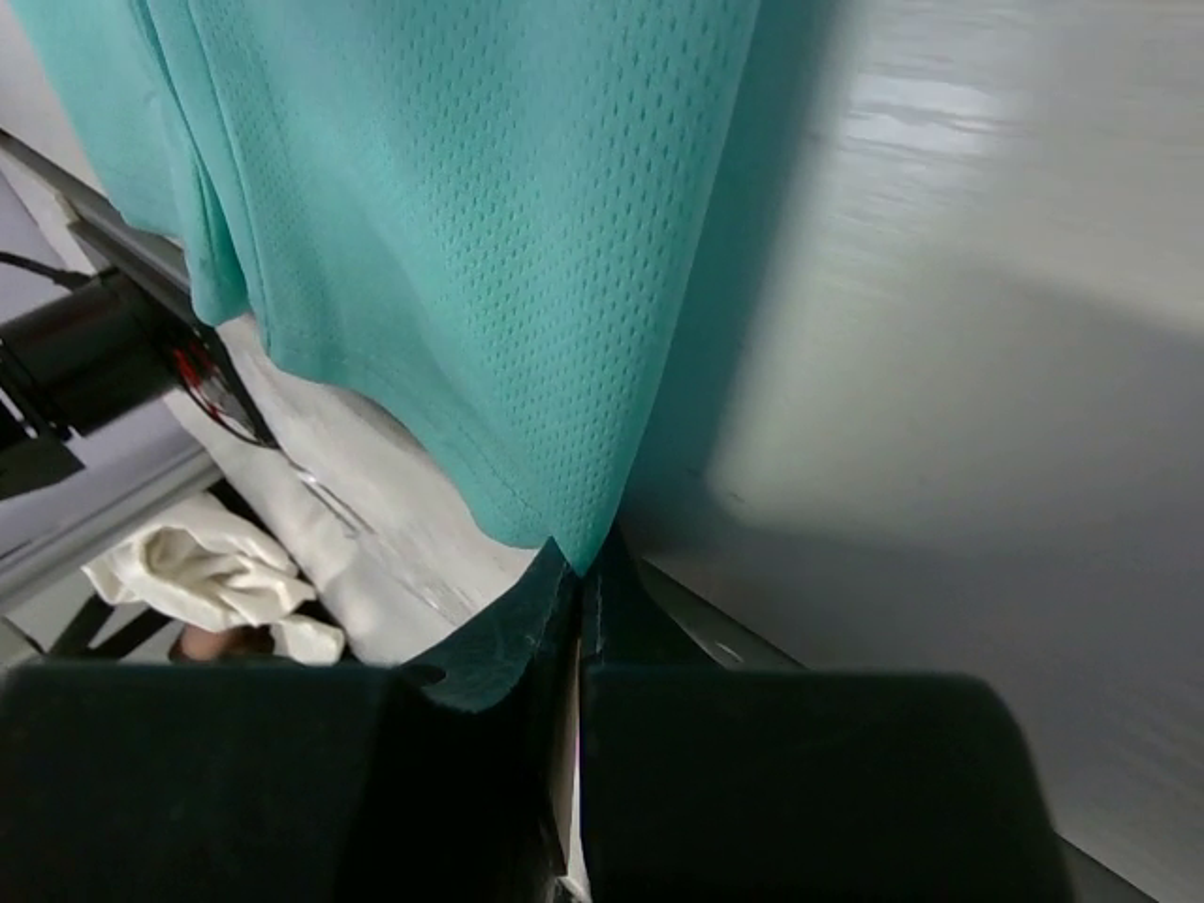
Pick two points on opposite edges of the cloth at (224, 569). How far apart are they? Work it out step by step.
Physical span: about 11.4 cm
Opposite edges: (206, 628), (241, 517)
Span in the image = sqrt((241 - 206)^2 + (628 - 517)^2) = 116 px
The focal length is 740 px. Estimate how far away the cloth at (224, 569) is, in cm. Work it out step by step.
Depth = focal length * physical span / span in the image = 740 * 11.4 / 116 = 72.7 cm
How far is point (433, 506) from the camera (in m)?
0.231
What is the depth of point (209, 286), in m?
0.192
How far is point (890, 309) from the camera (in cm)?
7.3
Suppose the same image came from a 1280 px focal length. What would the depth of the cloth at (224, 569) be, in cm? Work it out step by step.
Depth = focal length * physical span / span in the image = 1280 * 11.4 / 116 = 125.8 cm
